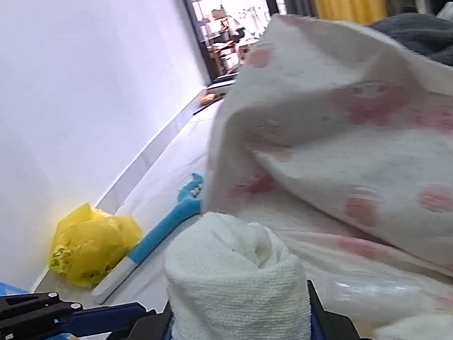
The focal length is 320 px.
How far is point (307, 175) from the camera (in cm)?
27.4
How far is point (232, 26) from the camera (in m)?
2.733
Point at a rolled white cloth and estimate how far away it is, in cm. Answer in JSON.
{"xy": [239, 313], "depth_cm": 7.8}
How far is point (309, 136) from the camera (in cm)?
28.9
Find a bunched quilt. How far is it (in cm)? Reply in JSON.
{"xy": [423, 149], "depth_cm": 21.2}
